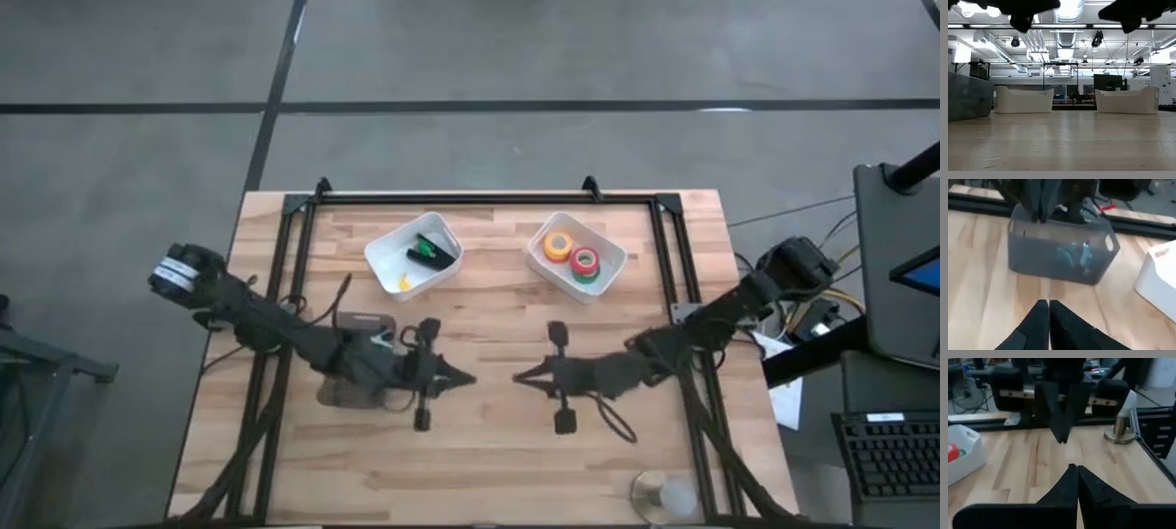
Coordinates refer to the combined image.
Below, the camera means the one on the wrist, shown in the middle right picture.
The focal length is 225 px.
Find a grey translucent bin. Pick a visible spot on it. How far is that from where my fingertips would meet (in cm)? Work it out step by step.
Where the fingertips would meet: pixel (1054, 312), depth: about 10.9 cm
Grey translucent bin: pixel (1061, 251), depth: about 38.1 cm
Ahead = object depth - fingertip depth = 38.1 - 10.9 = 27.2 cm
Right of the fingertips: about 3.9 cm
Down from the fingertips: about -5.8 cm
Straight-line distance = sqrt(ahead^2 + right^2 + down^2) = sqrt(27.2^2 + 3.9^2 + (-5.8)^2) = 28.1 cm
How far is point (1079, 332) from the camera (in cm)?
7.3
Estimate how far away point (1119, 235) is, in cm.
59.5
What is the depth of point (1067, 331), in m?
0.075
